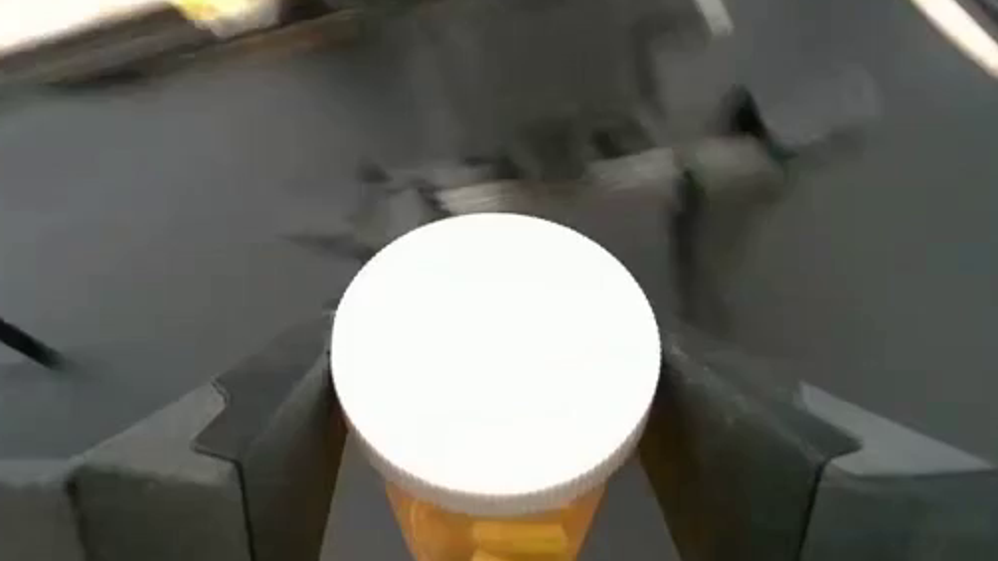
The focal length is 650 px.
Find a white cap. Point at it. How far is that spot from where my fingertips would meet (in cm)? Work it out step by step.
Where the fingertips would meet: pixel (482, 339), depth ≈ 11.0 cm
White cap: pixel (494, 351), depth ≈ 8.6 cm
Ahead = object depth − fingertip depth = 8.6 − 11.0 = -2.4 cm
Right of the fingertips ≈ -0.1 cm
Down from the fingertips ≈ -0.2 cm
Straight-line distance = √(ahead² + right² + down²) = √((-2.4)² + (-0.1)² + (-0.2)²) = 2.4 cm
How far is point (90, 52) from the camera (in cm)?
50.2
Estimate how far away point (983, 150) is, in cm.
28.5
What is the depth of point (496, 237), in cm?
9.8
